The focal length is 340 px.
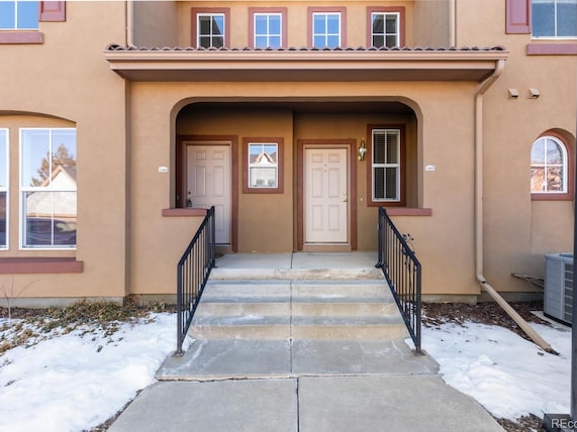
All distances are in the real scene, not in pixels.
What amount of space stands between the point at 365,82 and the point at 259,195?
2.80 meters

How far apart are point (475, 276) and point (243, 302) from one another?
3.45 m

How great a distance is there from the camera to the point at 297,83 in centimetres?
513

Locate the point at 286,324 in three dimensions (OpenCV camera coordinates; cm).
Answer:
(-2, 126, 396)

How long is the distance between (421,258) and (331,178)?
8.34 feet

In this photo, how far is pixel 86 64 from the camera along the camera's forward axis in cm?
495

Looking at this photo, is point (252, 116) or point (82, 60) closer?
point (82, 60)

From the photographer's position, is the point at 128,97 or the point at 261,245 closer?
the point at 128,97

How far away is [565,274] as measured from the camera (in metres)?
4.47

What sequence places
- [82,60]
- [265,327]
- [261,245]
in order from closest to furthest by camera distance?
[265,327] → [82,60] → [261,245]

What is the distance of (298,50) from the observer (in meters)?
4.60

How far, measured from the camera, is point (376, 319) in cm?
406

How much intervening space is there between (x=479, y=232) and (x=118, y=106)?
18.3ft

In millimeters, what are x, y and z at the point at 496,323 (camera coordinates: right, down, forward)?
(2802, 1450, 4560)

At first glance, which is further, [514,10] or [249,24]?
[249,24]

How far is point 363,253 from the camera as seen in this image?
6.26 m

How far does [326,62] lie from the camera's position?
15.3 feet

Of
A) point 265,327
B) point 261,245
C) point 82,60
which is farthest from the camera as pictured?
point 261,245

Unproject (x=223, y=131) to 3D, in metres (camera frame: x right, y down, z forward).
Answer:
(-1.26, -1.64, 6.66)

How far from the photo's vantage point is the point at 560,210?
5369mm

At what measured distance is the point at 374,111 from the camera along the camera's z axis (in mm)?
6604

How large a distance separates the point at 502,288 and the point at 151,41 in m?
6.97

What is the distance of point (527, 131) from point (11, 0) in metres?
8.13
